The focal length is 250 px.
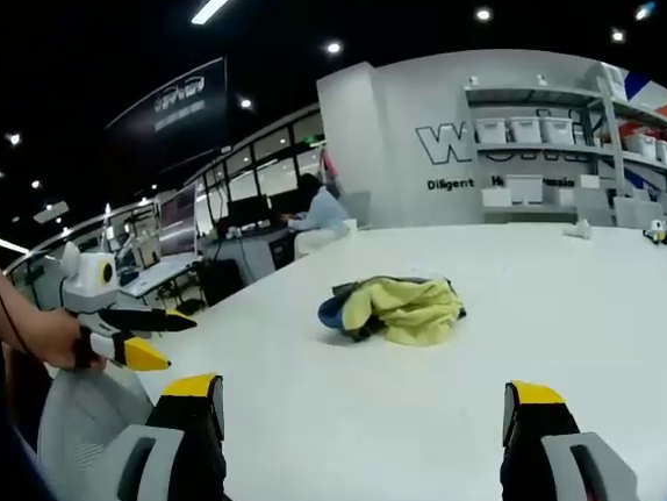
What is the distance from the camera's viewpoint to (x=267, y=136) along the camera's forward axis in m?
4.13

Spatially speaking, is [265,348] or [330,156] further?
[330,156]

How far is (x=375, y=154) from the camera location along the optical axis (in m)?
2.56

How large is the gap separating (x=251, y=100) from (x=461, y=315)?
410.6 centimetres

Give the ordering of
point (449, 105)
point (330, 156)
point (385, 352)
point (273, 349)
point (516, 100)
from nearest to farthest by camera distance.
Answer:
point (385, 352) → point (273, 349) → point (516, 100) → point (449, 105) → point (330, 156)

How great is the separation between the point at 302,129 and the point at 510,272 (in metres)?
3.98

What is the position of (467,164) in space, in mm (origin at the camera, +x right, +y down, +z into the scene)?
(1423, -970, 2277)

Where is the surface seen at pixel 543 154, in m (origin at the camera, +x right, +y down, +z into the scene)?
(2.172, -1.107, 1.758)

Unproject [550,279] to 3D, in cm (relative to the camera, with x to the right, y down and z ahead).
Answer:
(45.6, 5.2, 37.0)

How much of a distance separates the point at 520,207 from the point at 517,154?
84.1 cm

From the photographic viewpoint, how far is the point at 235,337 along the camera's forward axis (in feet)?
1.44

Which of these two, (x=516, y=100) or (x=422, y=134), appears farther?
(x=422, y=134)

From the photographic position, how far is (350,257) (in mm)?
842

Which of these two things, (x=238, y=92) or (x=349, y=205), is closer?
(x=349, y=205)

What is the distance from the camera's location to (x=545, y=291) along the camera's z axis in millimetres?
337

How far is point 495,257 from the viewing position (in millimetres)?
562

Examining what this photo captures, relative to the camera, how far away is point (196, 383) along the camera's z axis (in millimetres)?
85

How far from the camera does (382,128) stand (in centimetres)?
251.0

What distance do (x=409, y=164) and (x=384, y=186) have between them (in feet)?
1.36

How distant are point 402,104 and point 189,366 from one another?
3.01m

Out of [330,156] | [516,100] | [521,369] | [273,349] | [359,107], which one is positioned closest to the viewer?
[521,369]

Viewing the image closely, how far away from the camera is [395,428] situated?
18.9 centimetres

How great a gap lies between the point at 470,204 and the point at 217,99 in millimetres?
2556
